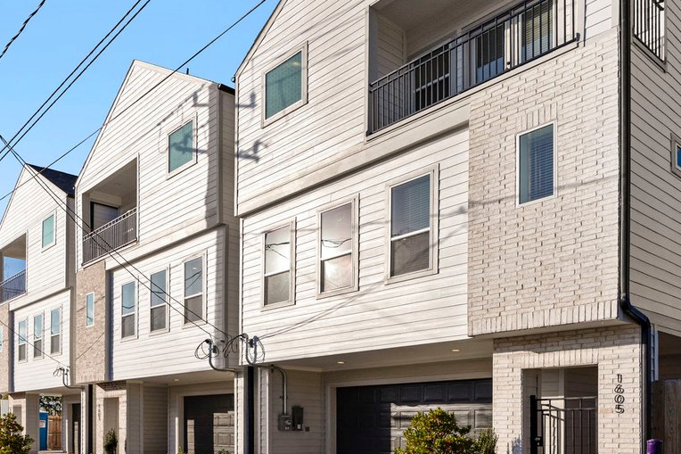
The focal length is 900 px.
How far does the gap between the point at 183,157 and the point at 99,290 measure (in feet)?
20.7

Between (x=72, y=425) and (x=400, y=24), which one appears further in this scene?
(x=72, y=425)

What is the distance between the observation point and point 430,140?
14.6 metres

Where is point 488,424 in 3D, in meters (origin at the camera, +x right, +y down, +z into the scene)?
(2.56, 3.39, 15.58)

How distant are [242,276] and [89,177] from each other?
937 cm

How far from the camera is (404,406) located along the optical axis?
17.3m

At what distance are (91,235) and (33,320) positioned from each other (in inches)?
280

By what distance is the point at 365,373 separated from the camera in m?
18.2

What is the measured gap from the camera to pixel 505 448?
12856mm

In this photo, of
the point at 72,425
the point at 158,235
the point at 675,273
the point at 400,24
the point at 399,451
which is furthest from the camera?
the point at 72,425

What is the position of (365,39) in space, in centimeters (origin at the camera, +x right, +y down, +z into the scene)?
(44, -338, 1614)

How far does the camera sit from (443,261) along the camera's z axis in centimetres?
1408

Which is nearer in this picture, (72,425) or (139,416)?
(139,416)

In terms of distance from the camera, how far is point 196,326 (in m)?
20.4

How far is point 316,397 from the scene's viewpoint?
1921 cm

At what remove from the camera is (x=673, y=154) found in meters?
12.9

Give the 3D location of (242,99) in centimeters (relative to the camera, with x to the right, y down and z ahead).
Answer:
(-213, -278, 1960)

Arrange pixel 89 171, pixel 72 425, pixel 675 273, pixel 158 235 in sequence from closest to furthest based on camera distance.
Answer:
pixel 675 273 < pixel 158 235 < pixel 89 171 < pixel 72 425

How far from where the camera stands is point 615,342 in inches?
458

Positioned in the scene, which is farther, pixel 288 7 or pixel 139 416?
pixel 139 416

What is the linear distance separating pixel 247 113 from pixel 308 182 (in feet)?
10.3

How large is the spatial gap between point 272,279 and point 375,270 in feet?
11.3

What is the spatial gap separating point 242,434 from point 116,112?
10543 millimetres
